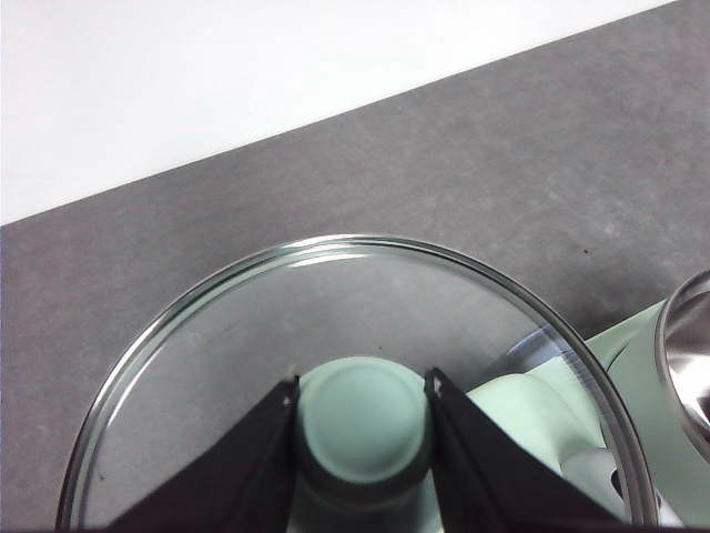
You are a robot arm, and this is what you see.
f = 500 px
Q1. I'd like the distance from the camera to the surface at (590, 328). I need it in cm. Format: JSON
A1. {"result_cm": 44}

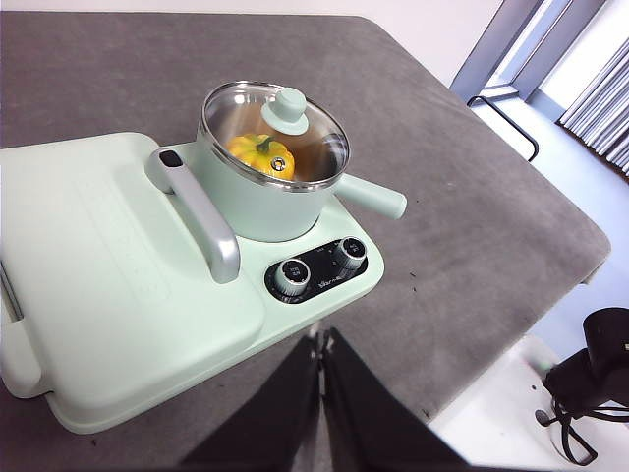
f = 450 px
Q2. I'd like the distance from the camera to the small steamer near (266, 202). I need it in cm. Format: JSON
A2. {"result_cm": 43}

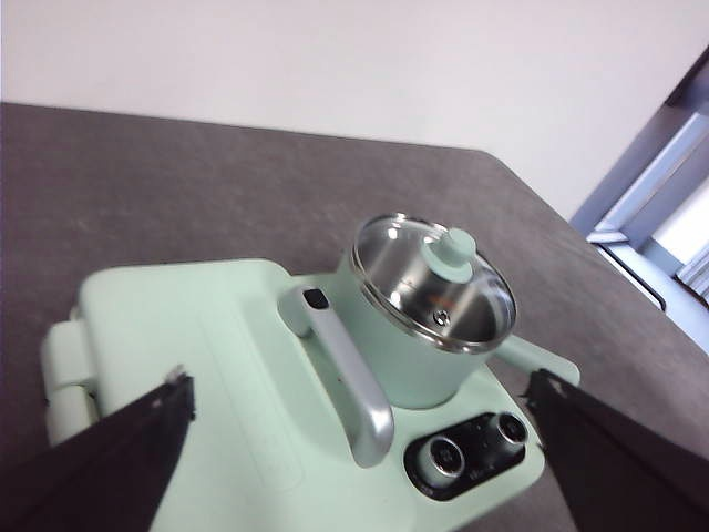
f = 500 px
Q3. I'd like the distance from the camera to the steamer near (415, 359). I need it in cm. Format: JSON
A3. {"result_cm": 39}

